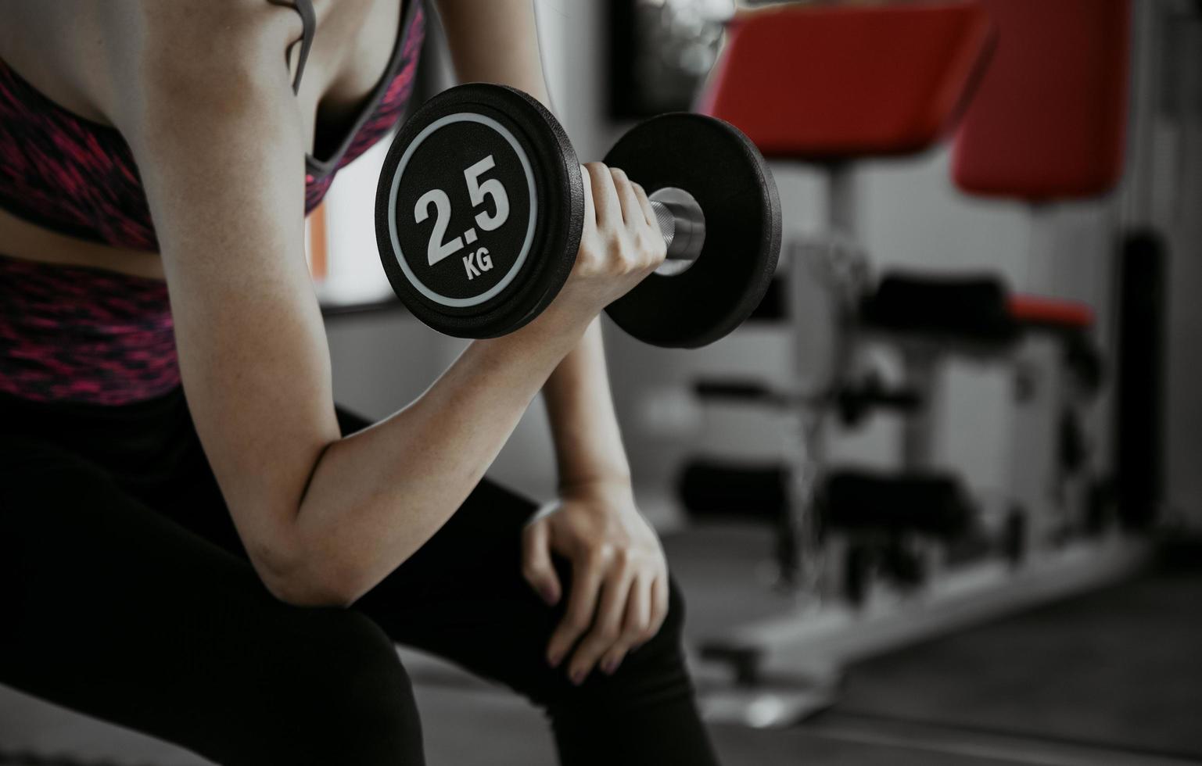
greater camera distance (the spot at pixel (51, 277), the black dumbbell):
the spot at pixel (51, 277)
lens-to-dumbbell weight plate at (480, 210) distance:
109.4 cm
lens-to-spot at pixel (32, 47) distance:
121.3 cm
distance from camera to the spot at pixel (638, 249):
112.0 cm
